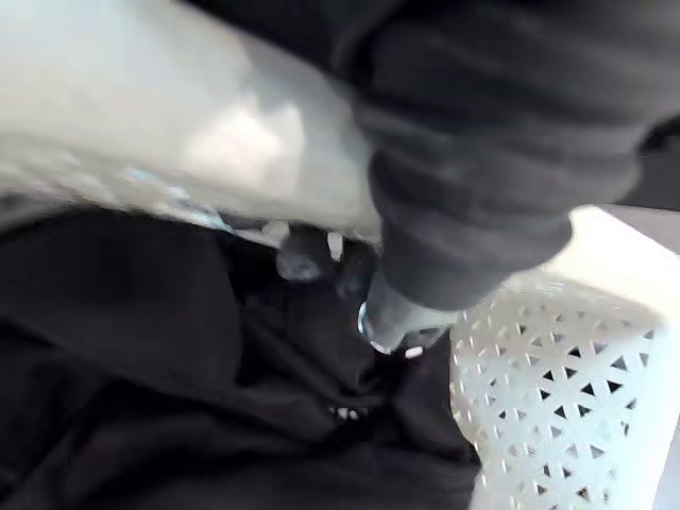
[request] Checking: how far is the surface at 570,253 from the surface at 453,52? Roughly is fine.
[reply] 3 in
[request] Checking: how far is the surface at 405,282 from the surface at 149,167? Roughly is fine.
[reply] 2 in
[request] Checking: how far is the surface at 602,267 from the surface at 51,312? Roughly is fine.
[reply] 7 in
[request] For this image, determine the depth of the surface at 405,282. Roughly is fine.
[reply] The camera is 3 in from the surface at 405,282.
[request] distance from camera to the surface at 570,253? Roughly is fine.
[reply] Depth: 3 in.
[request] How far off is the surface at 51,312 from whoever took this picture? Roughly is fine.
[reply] I'd estimate 5 in.
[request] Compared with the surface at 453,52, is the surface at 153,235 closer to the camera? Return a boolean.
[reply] False
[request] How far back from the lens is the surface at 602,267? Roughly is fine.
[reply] Looks like 4 in.
